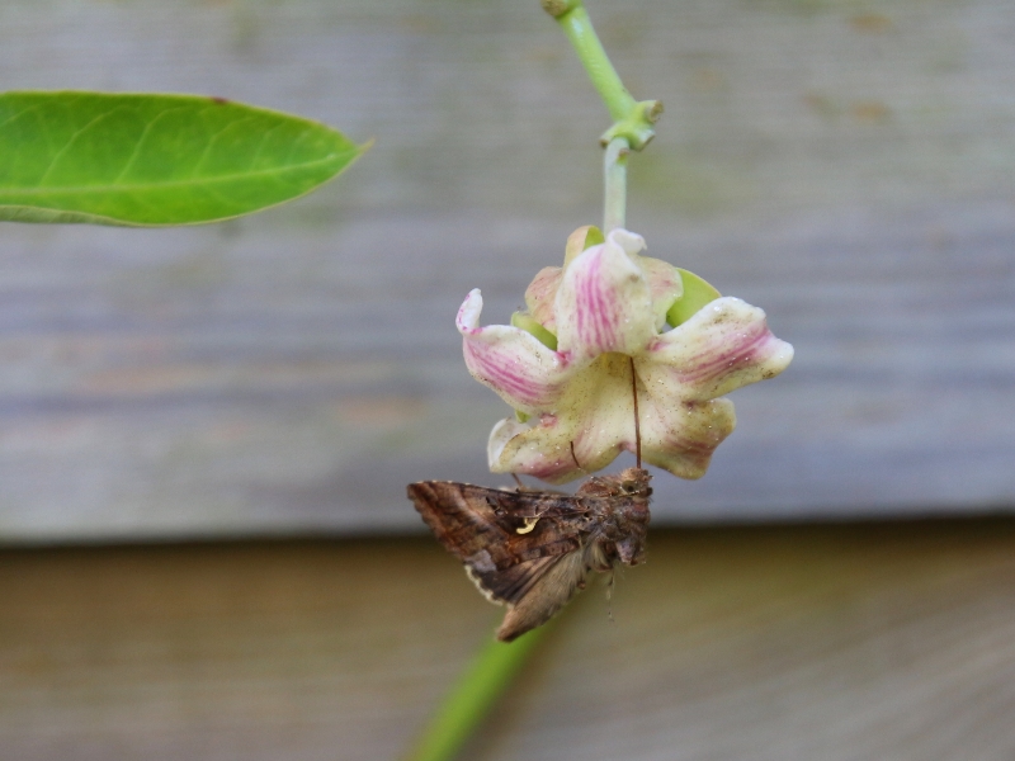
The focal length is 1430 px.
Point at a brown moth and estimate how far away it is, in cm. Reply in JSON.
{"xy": [538, 539], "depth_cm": 11.9}
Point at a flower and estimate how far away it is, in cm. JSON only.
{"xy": [604, 360], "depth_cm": 12.1}
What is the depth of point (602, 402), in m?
0.12
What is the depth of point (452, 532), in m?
0.12
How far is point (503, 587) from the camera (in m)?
0.12
